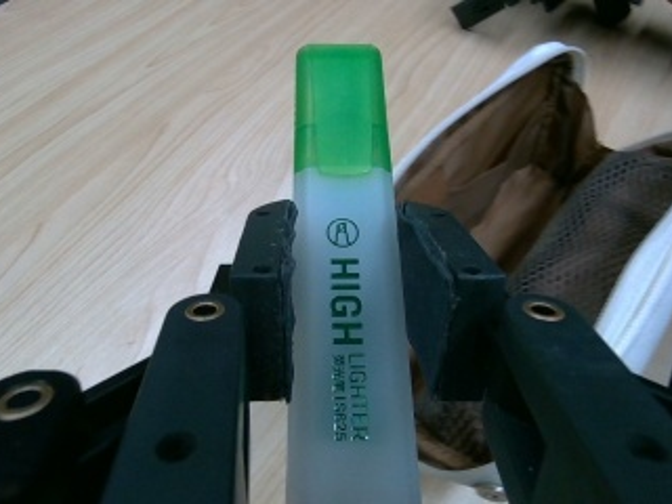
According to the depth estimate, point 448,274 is 77 mm from the camera.
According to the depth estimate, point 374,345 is 82 mm from the camera.
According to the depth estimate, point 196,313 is 73 mm from the camera.
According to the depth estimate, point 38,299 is 254 mm from the camera.
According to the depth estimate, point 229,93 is 354 mm from the camera.
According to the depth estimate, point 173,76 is 363 mm from the camera.
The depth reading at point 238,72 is 368 mm.
